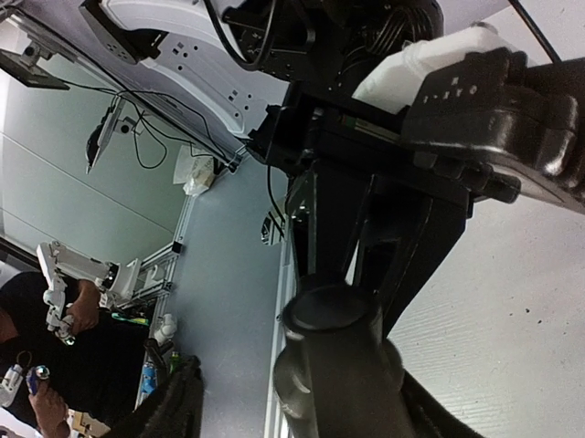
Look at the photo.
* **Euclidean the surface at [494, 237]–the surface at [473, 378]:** 0.146 meters
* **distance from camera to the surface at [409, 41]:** 0.129 meters
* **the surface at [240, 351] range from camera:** 0.472 meters
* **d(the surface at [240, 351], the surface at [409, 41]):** 0.475 meters
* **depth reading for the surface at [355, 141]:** 0.109 meters
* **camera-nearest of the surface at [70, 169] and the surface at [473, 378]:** The surface at [473, 378]
